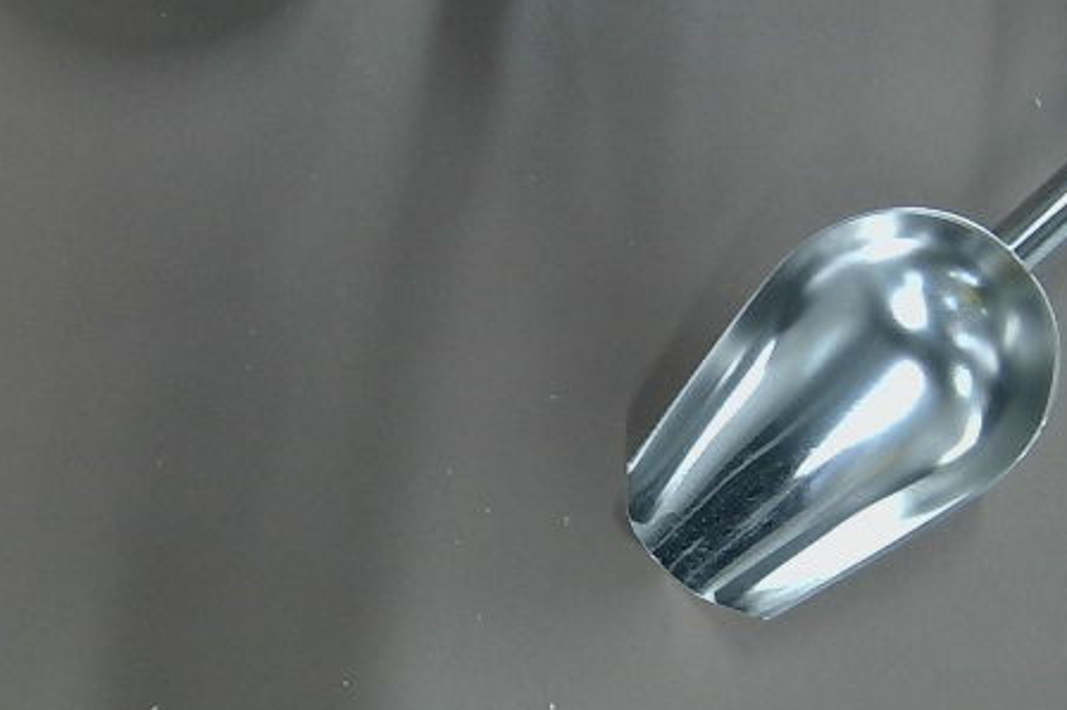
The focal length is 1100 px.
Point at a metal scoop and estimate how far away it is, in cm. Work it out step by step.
Location: (856, 406)
Edge pixels: (890, 211), (1030, 444)
Span in pixels = √((1030 - 890)² + (444 - 211)²) = 272 px
Physical span ≈ 8.5 cm
Distance = focal length · physical span / span in pixels = 1100 · 8.5 / 272 = 34.4 cm
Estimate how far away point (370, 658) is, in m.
0.37
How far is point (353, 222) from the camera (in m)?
0.38
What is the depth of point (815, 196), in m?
0.39
